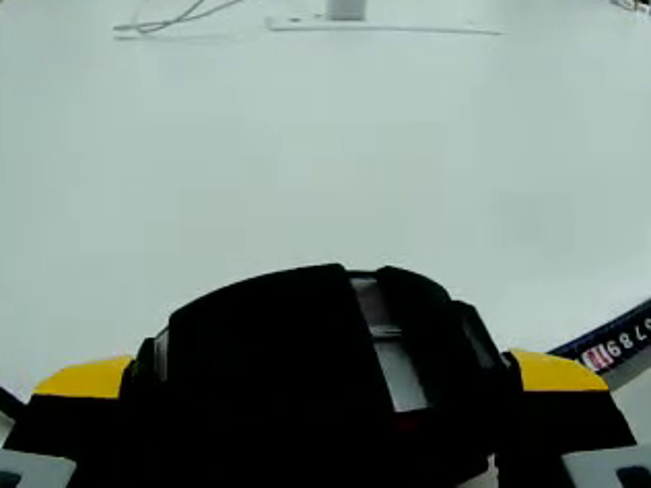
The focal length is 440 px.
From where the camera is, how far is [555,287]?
19.2cm

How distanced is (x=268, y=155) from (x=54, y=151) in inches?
5.58

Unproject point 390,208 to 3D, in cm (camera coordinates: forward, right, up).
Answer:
(22.5, 3.3, 1.8)

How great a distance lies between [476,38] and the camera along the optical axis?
0.46m

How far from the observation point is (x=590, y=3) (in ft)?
2.74

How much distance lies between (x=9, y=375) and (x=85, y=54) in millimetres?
336

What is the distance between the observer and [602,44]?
1.745 feet

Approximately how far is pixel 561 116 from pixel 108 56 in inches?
16.36

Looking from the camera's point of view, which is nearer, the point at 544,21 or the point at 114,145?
the point at 114,145

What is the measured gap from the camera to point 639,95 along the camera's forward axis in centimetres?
39.3

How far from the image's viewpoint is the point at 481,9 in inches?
22.44

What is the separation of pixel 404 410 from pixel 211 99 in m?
0.28

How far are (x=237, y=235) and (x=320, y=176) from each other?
63mm

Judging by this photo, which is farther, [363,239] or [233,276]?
[363,239]

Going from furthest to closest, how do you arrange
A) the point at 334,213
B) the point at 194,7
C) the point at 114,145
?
the point at 194,7 → the point at 114,145 → the point at 334,213

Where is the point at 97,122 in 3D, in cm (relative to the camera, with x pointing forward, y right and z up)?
(26.5, -15.8, 7.8)

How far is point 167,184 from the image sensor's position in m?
0.23

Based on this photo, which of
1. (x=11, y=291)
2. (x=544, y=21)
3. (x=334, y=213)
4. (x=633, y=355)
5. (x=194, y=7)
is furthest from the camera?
(x=544, y=21)

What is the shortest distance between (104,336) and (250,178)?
0.387 ft

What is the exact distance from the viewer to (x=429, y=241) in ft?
0.69

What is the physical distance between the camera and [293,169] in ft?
0.80

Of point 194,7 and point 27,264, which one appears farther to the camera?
point 194,7

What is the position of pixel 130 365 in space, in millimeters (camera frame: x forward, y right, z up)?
(99, -48, -32)
